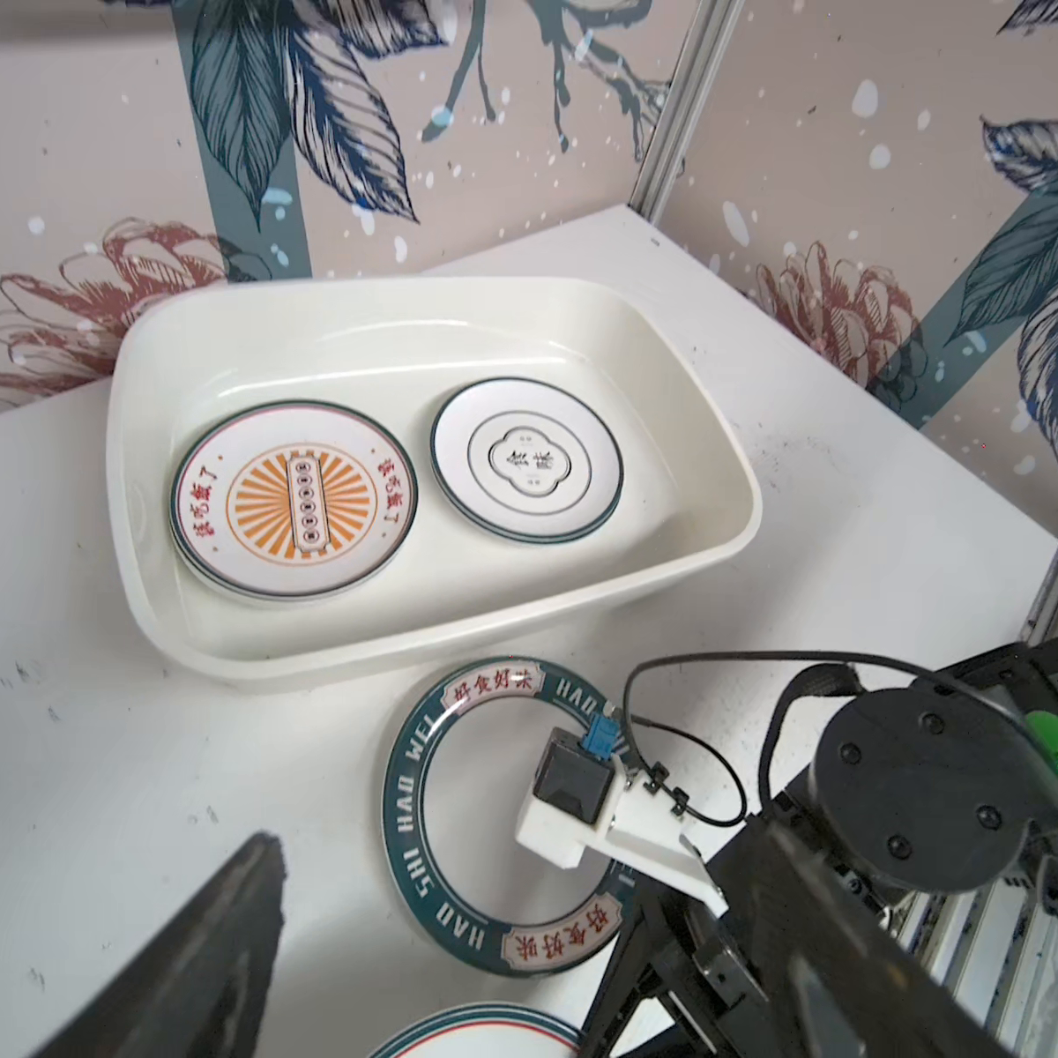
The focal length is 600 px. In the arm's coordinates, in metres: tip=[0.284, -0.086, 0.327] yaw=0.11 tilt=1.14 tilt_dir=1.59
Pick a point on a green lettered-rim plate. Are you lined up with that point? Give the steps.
Green lettered-rim plate: pixel (411, 805)
Spot straight below the gripper: (409, 976)
Gap right in the picture ≈ -0.007 m
Gap up in the picture ≈ 0.082 m
Picture right, in the arm's axes = (cos(yaw), sin(yaw)) = (cos(0.11), sin(0.11)) = (0.994, 0.110)
Picture up, in the arm's axes = (-sin(yaw), cos(yaw)) = (-0.110, 0.994)
Move = gap right × picture right + gap up × picture up = -0.007 × (0.994, 0.110) + 0.082 × (-0.110, 0.994) = (-0.016, 0.081) m
Goal = tip + move = (0.284, -0.086) + (-0.016, 0.081) = (0.268, -0.005) m
Length of the move = √((-0.016)² + 0.081²) = 0.083 m
Lined up (within 0.02 m)? 0.083 ≥ 0.02, so no
